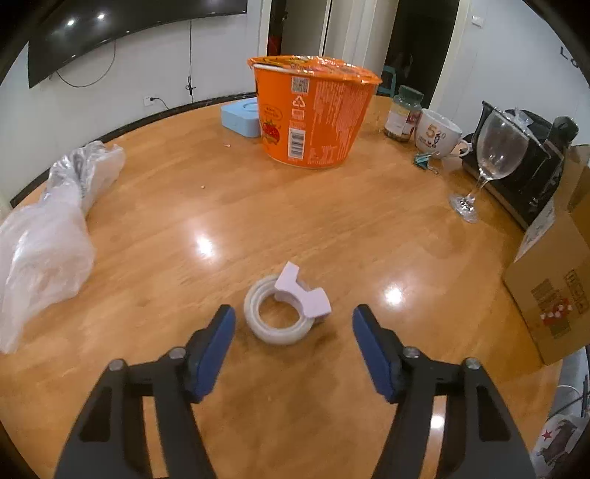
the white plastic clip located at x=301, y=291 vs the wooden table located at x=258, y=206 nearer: the white plastic clip
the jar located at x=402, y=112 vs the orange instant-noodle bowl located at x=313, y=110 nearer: the orange instant-noodle bowl
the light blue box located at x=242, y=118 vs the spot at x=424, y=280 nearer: the spot at x=424, y=280
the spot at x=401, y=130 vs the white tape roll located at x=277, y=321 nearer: the white tape roll located at x=277, y=321
